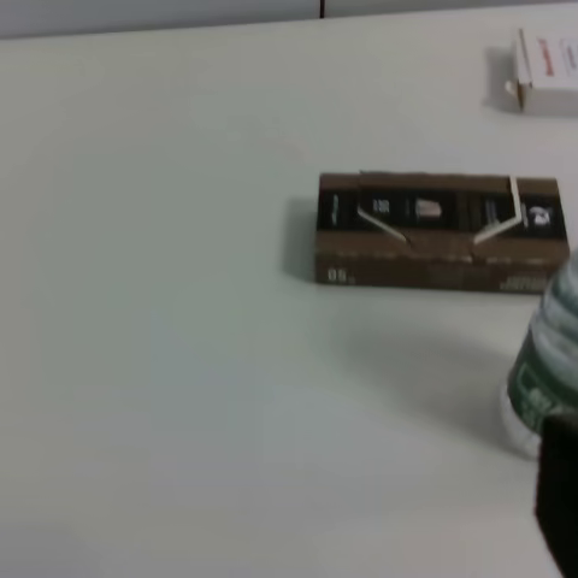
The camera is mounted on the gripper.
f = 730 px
**Question:** Width across the brown box, please. No need to be exact. Tell me briefly.
**Answer:** Best guess: 77 millimetres.

**Question:** How much does the brown box measure along its longest side? No need to be exact. Tell me briefly.
**Answer:** Roughly 150 millimetres at its longest.

